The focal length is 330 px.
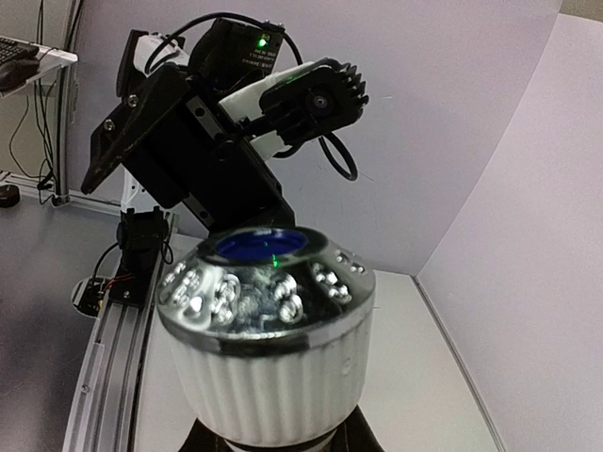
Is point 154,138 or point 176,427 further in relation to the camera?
point 176,427

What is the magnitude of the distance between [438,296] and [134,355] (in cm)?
82.5

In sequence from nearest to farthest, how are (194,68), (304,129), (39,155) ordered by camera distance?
(304,129) < (194,68) < (39,155)

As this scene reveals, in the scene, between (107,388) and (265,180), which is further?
(107,388)

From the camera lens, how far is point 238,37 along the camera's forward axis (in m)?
0.212

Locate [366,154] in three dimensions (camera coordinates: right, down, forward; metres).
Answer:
(0.171, -0.172, 0.752)

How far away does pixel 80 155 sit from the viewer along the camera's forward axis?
0.634 m

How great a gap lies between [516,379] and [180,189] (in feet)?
2.590

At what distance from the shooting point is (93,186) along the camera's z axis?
109 mm

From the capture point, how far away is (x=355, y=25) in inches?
22.78

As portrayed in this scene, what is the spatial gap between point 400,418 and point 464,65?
802 millimetres

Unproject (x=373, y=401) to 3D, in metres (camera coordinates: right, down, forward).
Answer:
(0.150, 0.332, 0.545)

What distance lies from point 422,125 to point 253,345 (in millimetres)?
801

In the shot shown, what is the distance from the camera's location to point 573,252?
526mm

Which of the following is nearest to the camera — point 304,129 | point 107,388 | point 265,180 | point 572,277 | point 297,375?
point 297,375

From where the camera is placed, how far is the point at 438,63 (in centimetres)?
64.5

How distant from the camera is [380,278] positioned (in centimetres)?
89.8

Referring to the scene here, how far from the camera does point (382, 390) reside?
575 mm

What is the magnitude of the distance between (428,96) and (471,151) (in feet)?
0.729

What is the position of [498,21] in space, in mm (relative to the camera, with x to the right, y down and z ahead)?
(511, -514, 587)

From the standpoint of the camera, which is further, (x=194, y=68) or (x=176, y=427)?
(x=176, y=427)

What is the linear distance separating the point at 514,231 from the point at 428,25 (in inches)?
21.32

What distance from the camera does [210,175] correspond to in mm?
192
